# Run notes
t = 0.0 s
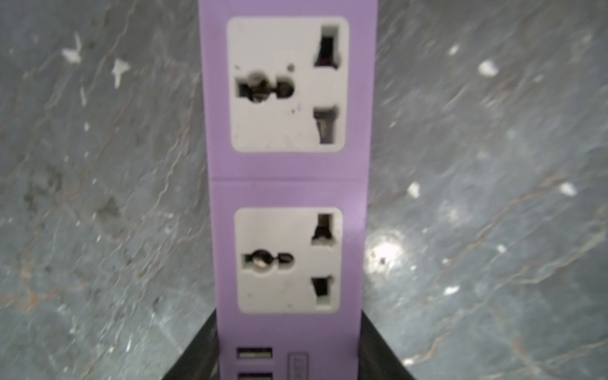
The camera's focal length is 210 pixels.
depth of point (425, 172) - 0.09 m
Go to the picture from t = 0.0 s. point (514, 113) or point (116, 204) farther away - point (116, 204)
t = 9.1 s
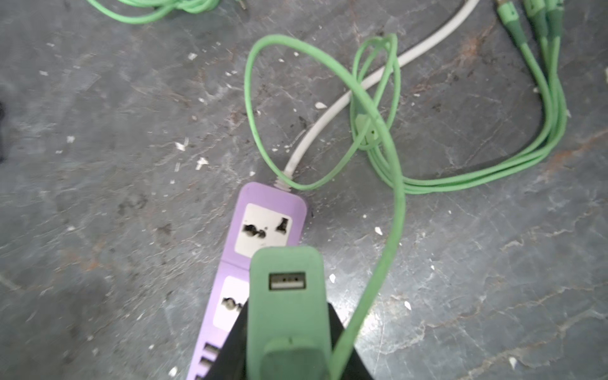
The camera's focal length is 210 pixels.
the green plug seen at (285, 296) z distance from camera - 0.07 m
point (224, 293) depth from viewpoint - 0.15 m
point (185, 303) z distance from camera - 0.18 m
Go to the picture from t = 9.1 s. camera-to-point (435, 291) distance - 0.16 m
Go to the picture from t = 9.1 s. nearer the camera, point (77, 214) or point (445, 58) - point (445, 58)
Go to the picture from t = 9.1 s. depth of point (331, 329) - 0.07 m
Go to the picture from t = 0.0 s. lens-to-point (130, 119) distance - 0.10 m
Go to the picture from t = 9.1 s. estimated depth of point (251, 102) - 0.18 m
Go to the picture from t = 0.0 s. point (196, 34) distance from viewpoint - 0.09 m
